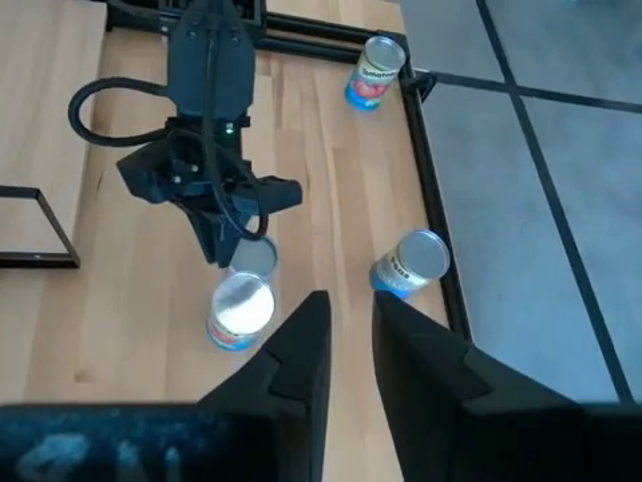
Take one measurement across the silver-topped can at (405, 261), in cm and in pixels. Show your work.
Actual size ≈ 5.8 cm
Opposite edges: (394, 247), (425, 284)
Size in pixels = √((425 − 394)² + (284 − 247)²) = 48 px
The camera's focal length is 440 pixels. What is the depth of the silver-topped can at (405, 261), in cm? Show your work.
Distance = focal length × actual size / size in pixels = 440 × 5.8 / 48 = 53.2 cm
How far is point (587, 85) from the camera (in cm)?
246.7
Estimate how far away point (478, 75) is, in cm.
224.6
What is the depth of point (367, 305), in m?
0.600
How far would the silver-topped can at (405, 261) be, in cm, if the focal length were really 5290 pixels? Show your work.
Distance = focal length × actual size / size in pixels = 5290 × 5.8 / 48 = 639.2 cm
